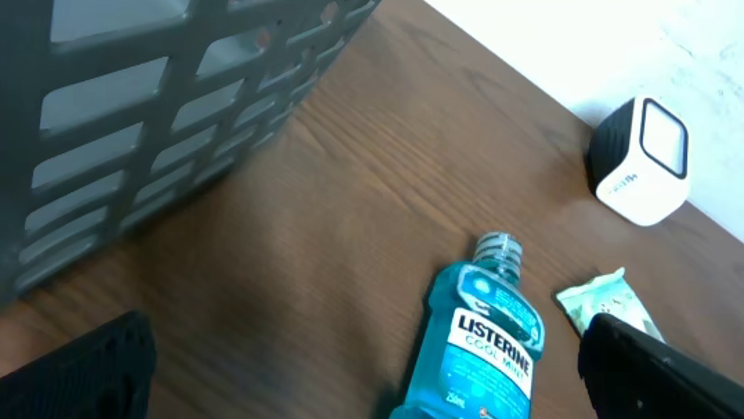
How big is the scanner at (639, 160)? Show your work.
Physical size ≈ 13.0 cm
Edge pixels: (601, 122), (683, 203)
Size in pixels = √((683 - 601)² + (203 - 122)²) = 115 px
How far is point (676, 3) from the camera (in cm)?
48.9
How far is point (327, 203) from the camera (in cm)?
28.2
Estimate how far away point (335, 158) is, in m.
0.31
